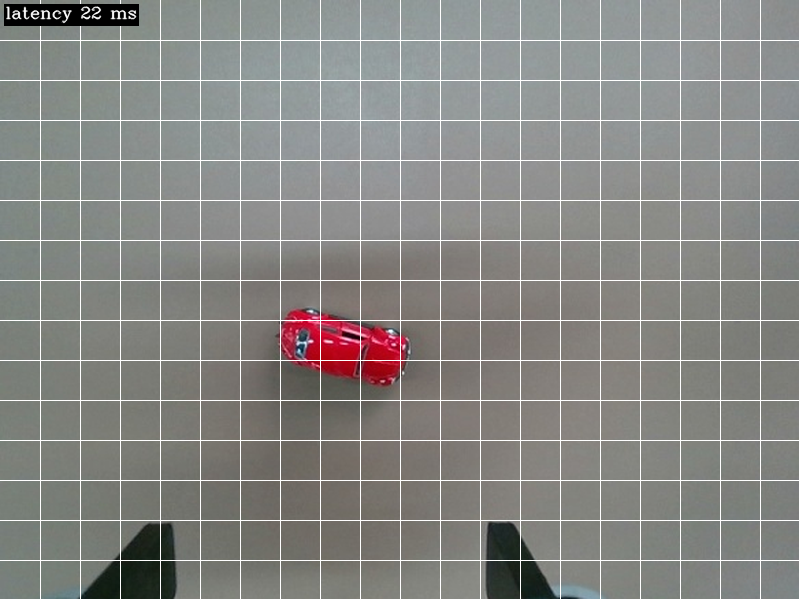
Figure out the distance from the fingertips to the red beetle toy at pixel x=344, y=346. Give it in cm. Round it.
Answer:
around 25cm
